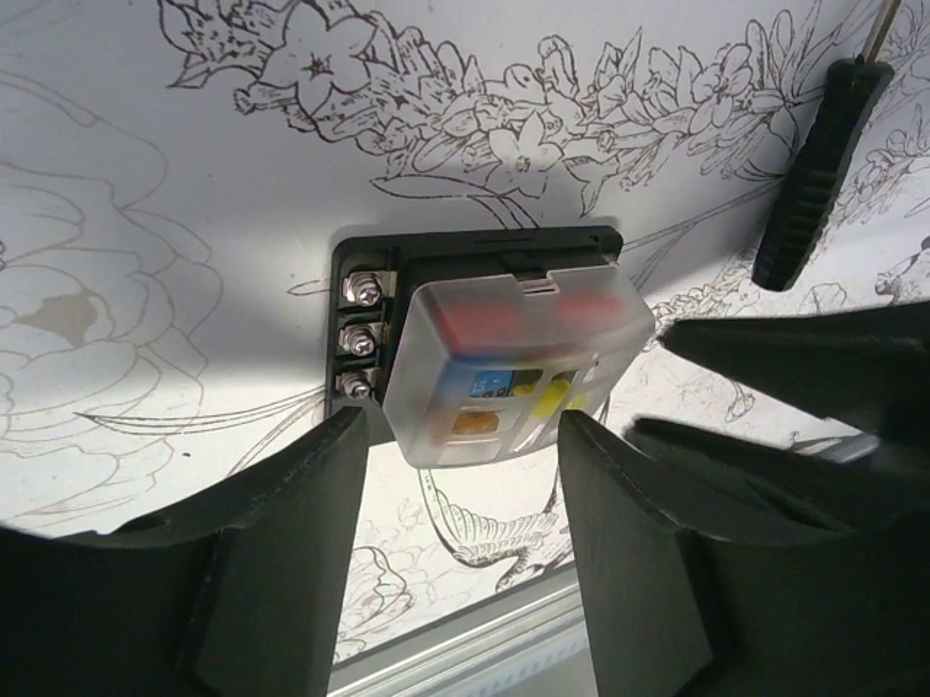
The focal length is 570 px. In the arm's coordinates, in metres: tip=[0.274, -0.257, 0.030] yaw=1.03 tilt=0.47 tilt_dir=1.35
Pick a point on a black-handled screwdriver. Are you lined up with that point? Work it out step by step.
Black-handled screwdriver: pixel (858, 80)
Spot straight below the gripper: (441, 418)
Offset right in the picture ≈ 0.135 m
Offset up in the picture ≈ 0.064 m
Picture right, in the arm's axes = (cos(yaw), sin(yaw)) = (cos(1.03), sin(1.03)) = (0.515, 0.857)
Picture up, in the arm's axes = (-sin(yaw), cos(yaw)) = (-0.857, 0.515)
Move = offset right × picture right + offset up × picture up = 0.135 × (0.515, 0.857) + 0.064 × (-0.857, 0.515) = (0.015, 0.149) m
Goal = tip + move = (0.274, -0.257) + (0.015, 0.149) = (0.289, -0.108) m
Length of the move = √(0.015² + 0.149²) = 0.150 m
Lined up (within 0.02 m)? 0.150 ≥ 0.02, so no
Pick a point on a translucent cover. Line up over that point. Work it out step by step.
Translucent cover: pixel (499, 352)
Spot straight below the gripper: (441, 418)
Offset right in the picture ≈ 0.009 m
Offset up in the picture ≈ 0.029 m
Picture right, in the arm's axes = (cos(yaw), sin(yaw)) = (cos(1.03), sin(1.03)) = (0.515, 0.857)
Picture up, in the arm's axes = (-sin(yaw), cos(yaw)) = (-0.857, 0.515)
Move = offset right × picture right + offset up × picture up = 0.009 × (0.515, 0.857) + 0.029 × (-0.857, 0.515) = (-0.020, 0.023) m
Goal = tip + move = (0.274, -0.257) + (-0.020, 0.023) = (0.254, -0.234) m
Length of the move = √((-0.020)² + 0.023²) = 0.030 m
Lined up to begin with (within 0.02 m)? 0.030 ≥ 0.02, so no
